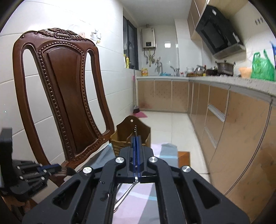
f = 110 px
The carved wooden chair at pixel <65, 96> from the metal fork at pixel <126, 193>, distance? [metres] approx. 0.38m
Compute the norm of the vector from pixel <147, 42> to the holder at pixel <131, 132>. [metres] approx. 2.65m
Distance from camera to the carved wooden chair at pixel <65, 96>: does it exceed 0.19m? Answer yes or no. yes
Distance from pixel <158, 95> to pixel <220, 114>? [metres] approx. 1.67m
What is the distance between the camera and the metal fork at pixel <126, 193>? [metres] approx. 0.26m
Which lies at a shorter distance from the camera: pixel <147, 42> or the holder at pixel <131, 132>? the holder at pixel <131, 132>
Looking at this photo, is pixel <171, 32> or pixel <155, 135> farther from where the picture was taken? pixel <171, 32>
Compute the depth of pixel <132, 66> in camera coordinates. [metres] approx. 2.05m
